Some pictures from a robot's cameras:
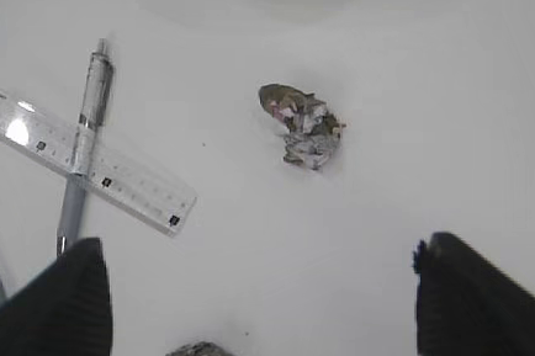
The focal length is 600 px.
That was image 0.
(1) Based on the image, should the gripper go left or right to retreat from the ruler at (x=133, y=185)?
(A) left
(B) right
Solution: B
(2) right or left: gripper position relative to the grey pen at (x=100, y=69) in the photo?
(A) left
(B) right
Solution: B
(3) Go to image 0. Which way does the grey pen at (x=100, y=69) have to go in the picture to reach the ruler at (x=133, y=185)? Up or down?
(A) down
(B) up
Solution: A
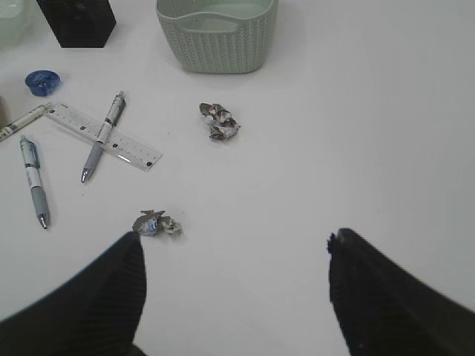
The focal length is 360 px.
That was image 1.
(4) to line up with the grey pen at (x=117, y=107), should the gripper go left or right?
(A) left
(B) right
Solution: A
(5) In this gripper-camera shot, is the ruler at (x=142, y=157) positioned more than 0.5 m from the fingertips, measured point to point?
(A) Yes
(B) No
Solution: B
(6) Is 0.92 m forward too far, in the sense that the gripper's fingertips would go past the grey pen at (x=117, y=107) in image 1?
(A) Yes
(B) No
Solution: A
